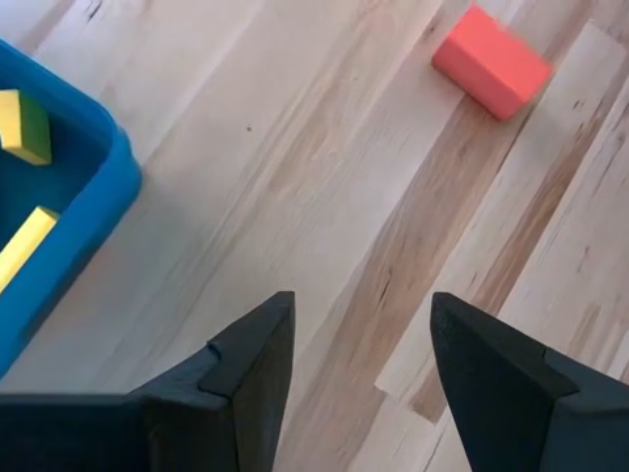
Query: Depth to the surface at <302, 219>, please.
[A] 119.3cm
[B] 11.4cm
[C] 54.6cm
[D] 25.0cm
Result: [D] 25.0cm
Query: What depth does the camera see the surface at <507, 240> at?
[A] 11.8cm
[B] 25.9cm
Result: [B] 25.9cm
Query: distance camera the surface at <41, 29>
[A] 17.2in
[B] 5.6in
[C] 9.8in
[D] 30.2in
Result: [C] 9.8in
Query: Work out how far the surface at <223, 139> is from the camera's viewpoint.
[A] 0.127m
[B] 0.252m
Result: [B] 0.252m
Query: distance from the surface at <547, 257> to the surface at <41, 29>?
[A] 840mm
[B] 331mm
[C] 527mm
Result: [B] 331mm
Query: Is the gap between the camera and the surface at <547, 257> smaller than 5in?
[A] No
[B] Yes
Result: [A] No
